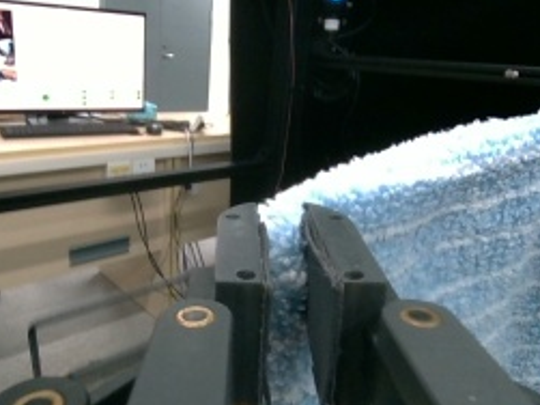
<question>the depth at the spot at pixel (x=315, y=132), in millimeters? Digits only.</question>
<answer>1497</answer>
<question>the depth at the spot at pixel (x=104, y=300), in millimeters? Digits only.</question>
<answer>1897</answer>
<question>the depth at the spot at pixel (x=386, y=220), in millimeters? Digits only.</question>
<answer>130</answer>
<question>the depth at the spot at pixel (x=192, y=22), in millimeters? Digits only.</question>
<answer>4648</answer>
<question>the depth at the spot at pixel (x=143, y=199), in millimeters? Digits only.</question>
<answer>1557</answer>
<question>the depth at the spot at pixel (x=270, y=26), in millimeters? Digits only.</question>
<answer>1361</answer>
